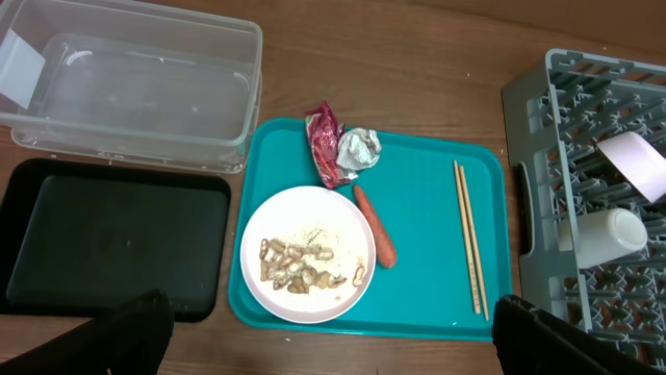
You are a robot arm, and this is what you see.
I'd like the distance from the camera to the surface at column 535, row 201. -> 20.6 in
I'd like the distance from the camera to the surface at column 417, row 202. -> 21.1 in
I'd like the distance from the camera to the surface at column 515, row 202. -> 22.3 in
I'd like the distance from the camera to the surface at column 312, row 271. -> 18.2 in
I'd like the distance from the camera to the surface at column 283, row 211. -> 19.1 in
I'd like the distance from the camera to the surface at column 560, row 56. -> 21.4 in
